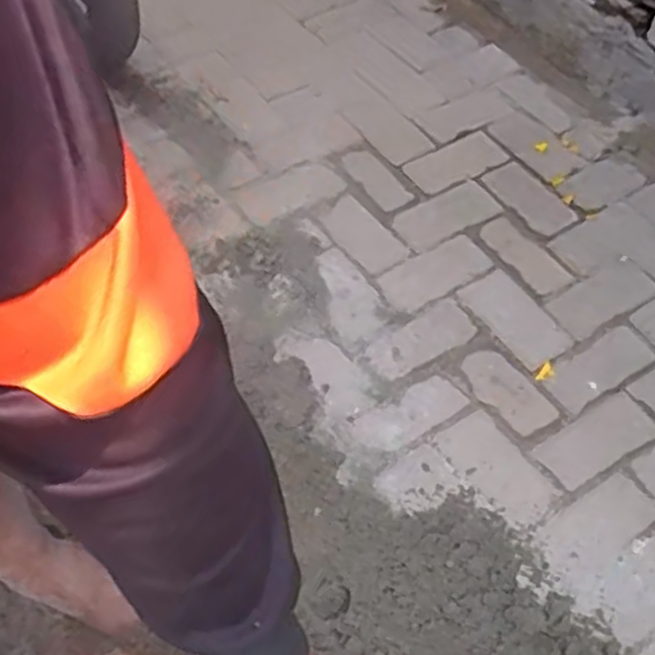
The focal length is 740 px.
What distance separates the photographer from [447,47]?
1.667 meters

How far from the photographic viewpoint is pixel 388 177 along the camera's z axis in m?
1.478

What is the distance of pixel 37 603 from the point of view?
0.900 meters

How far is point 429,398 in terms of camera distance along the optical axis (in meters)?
1.157

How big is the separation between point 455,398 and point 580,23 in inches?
33.84

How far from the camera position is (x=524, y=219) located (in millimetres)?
1365

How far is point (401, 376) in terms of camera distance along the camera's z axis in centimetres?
118.9

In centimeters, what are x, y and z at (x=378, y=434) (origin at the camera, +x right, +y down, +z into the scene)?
(8.3, 16.9, 112.8)

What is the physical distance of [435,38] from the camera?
169.0 cm

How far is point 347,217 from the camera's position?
4.670 feet

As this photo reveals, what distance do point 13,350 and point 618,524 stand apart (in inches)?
36.68

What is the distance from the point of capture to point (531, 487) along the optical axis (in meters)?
1.050

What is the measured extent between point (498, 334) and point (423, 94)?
62.0cm

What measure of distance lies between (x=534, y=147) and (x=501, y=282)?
33.8cm

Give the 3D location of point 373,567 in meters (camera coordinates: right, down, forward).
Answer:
(0.061, 0.306, 0.913)

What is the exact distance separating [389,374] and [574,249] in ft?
1.388

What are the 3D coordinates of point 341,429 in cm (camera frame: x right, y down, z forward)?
(2.8, 16.1, 113.8)

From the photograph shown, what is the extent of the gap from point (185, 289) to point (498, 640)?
70.3 cm
